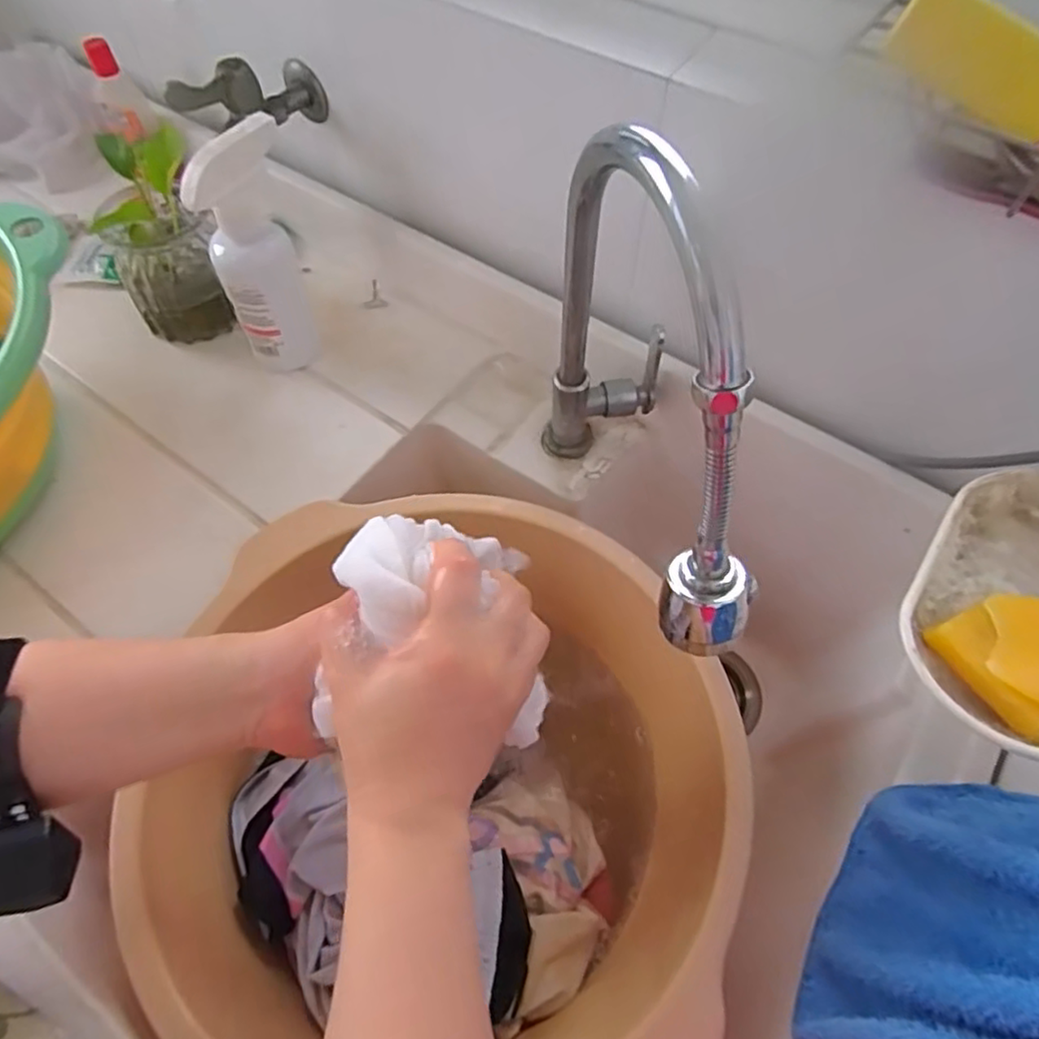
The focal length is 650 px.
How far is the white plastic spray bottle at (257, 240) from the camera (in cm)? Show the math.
Opposite edges: (236, 123), (285, 371)
Actual span ≈ 20.3 cm
Span in pixels = √((285 − 236)² + (371 − 123)²) = 253 px
Distance from the camera = focal length × actual span / span in pixels = 650 × 20.3 / 253 = 52.2 cm
